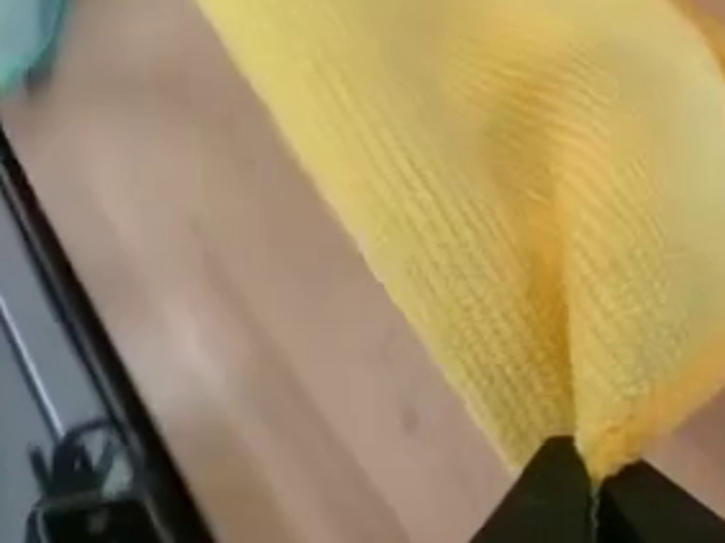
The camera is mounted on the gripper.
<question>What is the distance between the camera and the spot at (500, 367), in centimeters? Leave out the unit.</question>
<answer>12.0</answer>
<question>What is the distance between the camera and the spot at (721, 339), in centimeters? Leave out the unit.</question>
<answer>10.1</answer>
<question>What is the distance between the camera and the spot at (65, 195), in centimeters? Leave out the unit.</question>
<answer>48.0</answer>
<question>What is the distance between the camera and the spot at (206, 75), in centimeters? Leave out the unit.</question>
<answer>37.0</answer>
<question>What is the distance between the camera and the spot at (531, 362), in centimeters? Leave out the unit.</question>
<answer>11.8</answer>
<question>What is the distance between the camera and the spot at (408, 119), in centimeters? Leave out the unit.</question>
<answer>14.0</answer>
